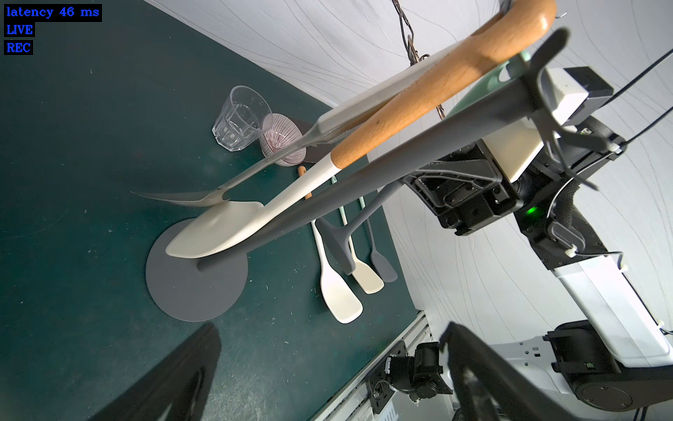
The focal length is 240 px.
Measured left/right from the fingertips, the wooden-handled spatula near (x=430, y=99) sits 2.0 inches right.
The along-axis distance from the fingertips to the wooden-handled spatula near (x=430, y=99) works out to 2.8 inches.
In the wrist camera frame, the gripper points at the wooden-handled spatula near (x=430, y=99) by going up.
